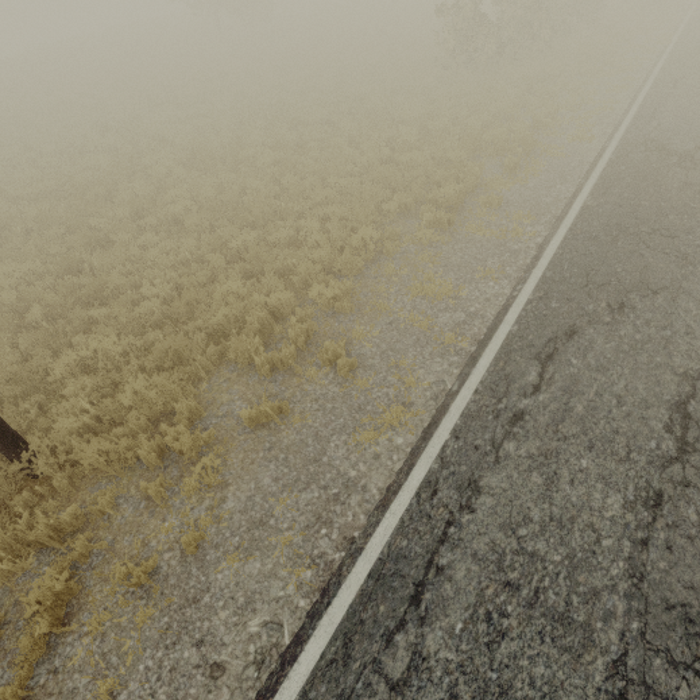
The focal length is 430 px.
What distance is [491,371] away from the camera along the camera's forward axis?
6326 mm

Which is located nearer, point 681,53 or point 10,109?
point 681,53

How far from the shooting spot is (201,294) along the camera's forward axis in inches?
320

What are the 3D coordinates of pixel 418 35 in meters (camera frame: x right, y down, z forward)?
(4.13, -18.88, 25.15)

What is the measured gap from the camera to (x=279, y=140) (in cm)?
1425

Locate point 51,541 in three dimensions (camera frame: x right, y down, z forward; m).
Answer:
(-3.50, 2.24, 5.15)

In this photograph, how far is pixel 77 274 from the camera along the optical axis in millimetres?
9616

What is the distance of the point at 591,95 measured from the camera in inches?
588

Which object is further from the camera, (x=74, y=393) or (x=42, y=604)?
(x=74, y=393)

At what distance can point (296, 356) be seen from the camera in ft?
23.4

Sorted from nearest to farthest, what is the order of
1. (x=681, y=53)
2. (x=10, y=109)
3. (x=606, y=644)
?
(x=606, y=644) → (x=681, y=53) → (x=10, y=109)

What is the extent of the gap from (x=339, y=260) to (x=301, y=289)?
990mm

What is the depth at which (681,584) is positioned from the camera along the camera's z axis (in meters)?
4.15

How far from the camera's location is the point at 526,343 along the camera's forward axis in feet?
21.8

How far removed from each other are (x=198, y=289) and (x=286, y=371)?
3044 millimetres

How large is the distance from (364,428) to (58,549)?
4008 mm

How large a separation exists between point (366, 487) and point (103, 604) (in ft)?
10.3

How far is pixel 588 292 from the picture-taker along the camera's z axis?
7.27 metres

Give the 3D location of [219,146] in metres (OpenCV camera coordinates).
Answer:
(-4.47, -6.97, 14.46)

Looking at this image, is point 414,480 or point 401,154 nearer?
point 414,480

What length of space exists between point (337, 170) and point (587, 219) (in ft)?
22.3

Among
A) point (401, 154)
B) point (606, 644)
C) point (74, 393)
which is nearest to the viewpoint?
point (606, 644)
